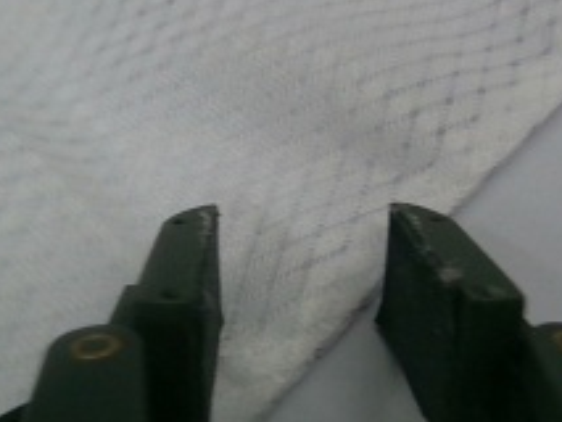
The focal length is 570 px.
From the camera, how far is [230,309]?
109 mm

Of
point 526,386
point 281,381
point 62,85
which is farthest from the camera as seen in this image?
point 62,85

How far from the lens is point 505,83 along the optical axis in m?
0.13

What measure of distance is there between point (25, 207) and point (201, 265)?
0.06 m

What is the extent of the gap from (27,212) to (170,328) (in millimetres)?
63

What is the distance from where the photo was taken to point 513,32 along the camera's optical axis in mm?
138

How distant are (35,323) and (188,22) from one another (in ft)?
0.26

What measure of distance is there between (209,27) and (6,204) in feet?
0.20

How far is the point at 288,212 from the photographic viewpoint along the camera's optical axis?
11.8 centimetres

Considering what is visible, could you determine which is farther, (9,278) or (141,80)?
(141,80)

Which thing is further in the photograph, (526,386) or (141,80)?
(141,80)

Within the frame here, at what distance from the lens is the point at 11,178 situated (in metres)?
0.12

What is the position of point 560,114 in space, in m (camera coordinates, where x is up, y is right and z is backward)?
(0.021, 0.062, -0.129)

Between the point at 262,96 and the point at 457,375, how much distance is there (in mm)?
78

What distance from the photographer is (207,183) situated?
0.395ft

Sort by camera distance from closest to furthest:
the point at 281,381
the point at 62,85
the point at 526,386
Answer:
the point at 526,386 → the point at 281,381 → the point at 62,85

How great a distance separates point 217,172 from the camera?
4.79 inches

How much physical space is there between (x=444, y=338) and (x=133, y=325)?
0.04m

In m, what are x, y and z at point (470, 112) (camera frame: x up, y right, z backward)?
(0.022, 0.042, -0.129)

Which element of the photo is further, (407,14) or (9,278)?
(407,14)

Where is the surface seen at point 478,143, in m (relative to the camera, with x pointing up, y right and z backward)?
(0.014, 0.043, -0.125)

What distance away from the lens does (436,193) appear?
0.12 meters

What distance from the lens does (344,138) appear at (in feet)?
0.41
